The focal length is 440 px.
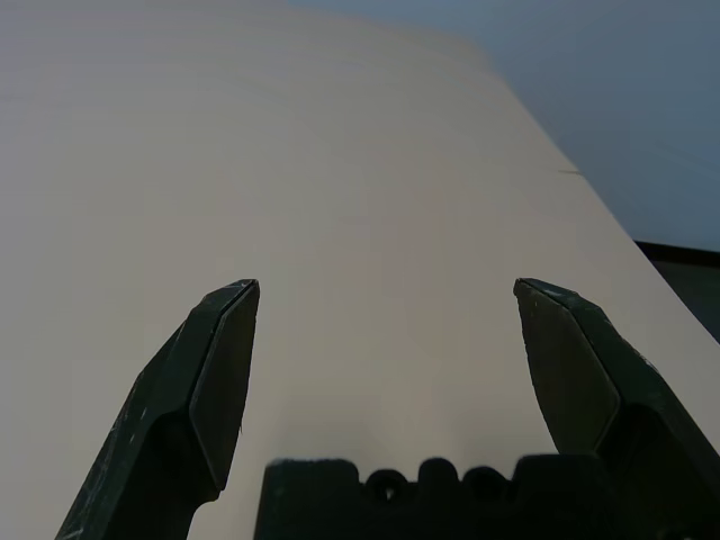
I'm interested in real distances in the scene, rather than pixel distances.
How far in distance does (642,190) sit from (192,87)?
45.25 inches

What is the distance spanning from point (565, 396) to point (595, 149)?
1.161 m

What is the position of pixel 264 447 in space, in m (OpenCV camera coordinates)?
(-0.038, 0.075, 0.187)

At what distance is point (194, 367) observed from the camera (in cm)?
8.2

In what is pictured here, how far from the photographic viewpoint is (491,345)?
0.249 meters

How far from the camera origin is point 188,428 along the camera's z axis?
0.076 meters

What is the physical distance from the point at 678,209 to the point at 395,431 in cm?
134.1

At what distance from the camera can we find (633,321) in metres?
0.284

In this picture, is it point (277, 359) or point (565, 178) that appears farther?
point (565, 178)

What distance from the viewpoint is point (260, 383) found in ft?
0.691

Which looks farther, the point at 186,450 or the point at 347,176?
the point at 347,176

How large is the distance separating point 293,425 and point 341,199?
7.69 inches

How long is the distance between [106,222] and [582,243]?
0.345 metres

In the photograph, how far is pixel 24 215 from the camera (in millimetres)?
280

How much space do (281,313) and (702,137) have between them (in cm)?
123.9

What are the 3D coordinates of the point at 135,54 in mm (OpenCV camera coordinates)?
(-270, -266, 545)

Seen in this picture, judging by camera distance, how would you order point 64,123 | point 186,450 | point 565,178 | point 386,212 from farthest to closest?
point 565,178 > point 64,123 > point 386,212 > point 186,450

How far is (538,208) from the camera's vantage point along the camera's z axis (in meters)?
0.379

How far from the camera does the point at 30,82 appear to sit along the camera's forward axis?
0.438m

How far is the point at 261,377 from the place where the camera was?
21.3 centimetres

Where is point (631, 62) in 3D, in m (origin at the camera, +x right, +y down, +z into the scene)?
(0.586, -0.435, 0.926)

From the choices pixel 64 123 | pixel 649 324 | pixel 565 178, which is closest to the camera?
pixel 649 324
